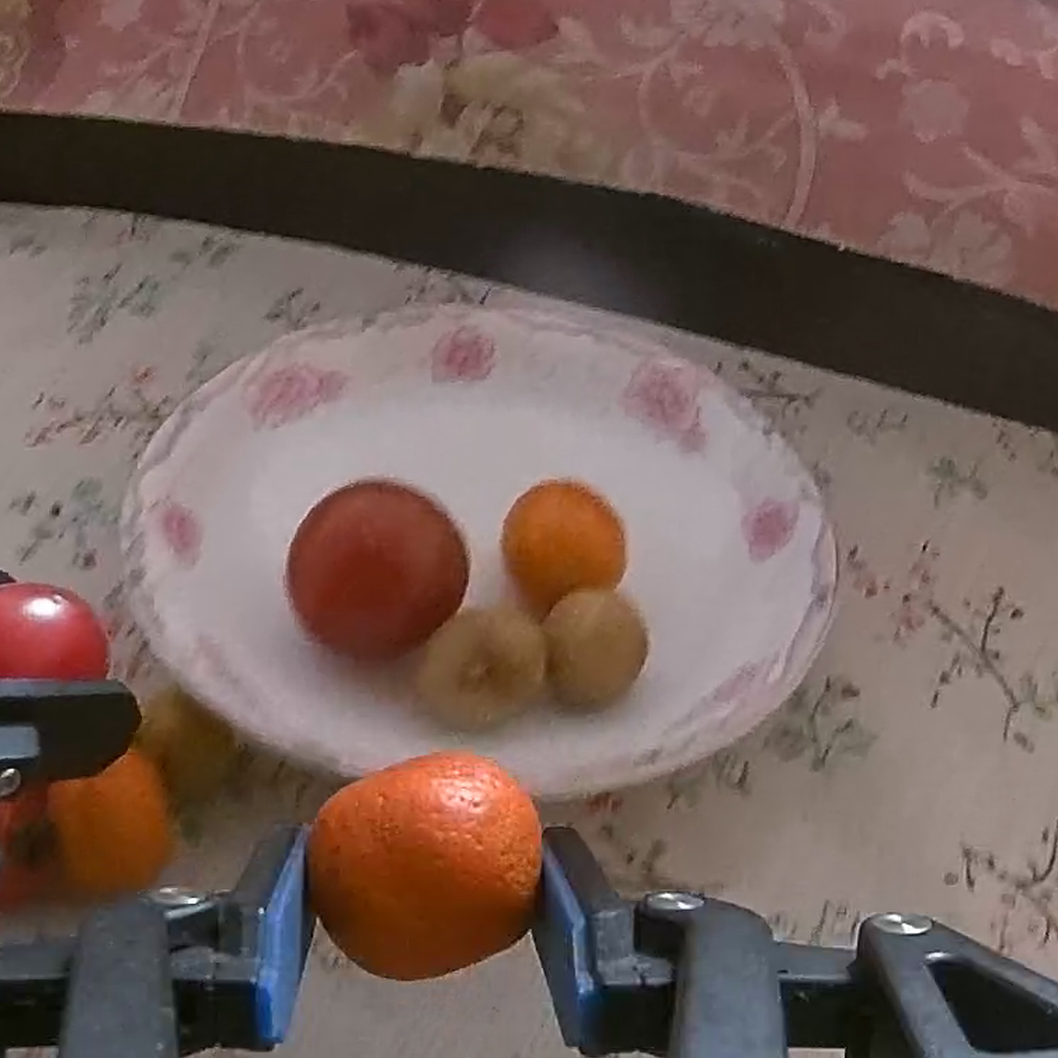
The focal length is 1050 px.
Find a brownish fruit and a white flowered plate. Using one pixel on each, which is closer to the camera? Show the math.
Brownish fruit: pixel (598, 636), depth ≈ 23.9 cm
White flowered plate: pixel (465, 407), depth ≈ 32.3 cm
Comparison: 23.9 < 32.3
Answer: brownish fruit
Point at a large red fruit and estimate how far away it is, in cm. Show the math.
Location: (379, 560)
Edges: (307, 632), (439, 507)
Size in pixels = sqrt((439 - 307)^2 + (632 - 507)^2) = 182 px
Actual size ≈ 4.2 cm
Distance = focal length * actual size / size in pixels = 1050 * 4.2 / 182 = 24.2 cm
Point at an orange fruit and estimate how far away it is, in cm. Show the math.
Location: (425, 851)
Edges: (394, 766), (461, 968)
Size in pixels = sqrt((461 - 394)^2 + (968 - 766)^2) = 213 px
Actual size ≈ 2.7 cm
Distance = focal length * actual size / size in pixels = 1050 * 2.7 / 213 = 13.3 cm
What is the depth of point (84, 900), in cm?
21.5
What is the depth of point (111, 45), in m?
0.393
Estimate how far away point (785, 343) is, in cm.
35.6
